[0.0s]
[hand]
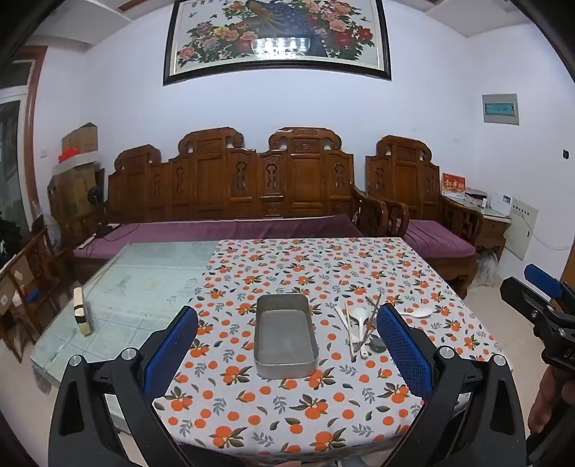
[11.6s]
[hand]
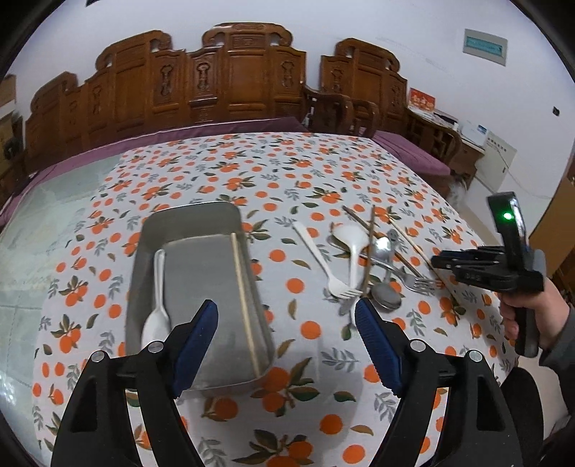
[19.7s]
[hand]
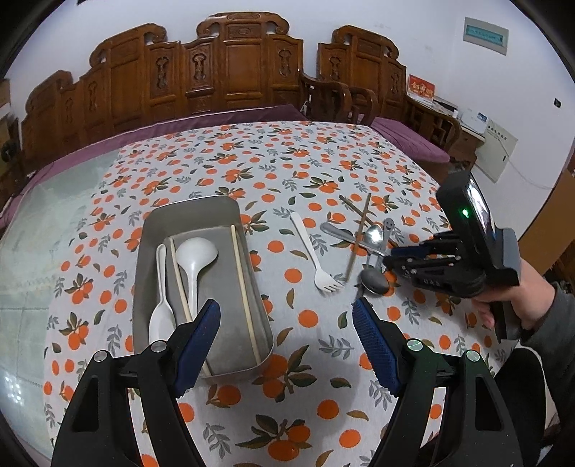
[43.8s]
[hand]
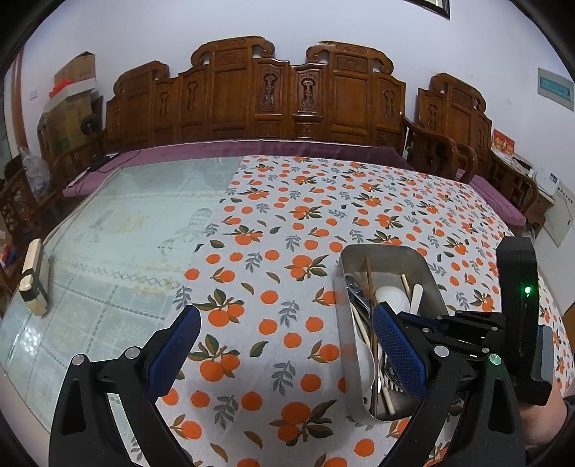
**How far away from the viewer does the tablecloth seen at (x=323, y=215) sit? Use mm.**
412

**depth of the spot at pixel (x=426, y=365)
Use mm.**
61

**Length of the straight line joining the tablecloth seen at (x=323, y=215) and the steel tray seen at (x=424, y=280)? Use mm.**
222

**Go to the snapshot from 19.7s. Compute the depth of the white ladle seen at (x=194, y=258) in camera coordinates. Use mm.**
241

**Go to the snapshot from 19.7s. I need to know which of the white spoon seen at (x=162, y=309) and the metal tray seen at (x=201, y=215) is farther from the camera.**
metal tray

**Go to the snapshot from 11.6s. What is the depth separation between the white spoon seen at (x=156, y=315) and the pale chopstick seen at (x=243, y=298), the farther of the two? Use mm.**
51

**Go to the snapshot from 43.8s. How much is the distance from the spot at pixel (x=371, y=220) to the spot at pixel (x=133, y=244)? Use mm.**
460

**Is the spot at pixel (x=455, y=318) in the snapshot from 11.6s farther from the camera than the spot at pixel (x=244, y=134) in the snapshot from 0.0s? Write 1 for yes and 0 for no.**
0

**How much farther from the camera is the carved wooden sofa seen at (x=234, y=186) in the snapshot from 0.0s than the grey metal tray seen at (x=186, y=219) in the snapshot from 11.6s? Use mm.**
1266

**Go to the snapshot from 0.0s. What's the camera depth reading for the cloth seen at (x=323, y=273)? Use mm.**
719

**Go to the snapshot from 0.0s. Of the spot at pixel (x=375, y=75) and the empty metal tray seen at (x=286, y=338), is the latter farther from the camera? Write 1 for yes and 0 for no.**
0

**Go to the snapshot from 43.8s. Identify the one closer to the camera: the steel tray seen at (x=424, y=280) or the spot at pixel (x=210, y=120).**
steel tray seen at (x=424, y=280)

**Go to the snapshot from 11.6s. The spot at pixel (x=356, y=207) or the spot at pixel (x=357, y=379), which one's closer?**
spot at pixel (x=357, y=379)

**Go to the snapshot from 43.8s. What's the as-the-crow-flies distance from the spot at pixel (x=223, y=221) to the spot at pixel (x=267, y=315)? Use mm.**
207

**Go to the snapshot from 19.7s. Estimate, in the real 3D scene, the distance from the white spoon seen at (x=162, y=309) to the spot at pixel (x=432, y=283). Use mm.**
277

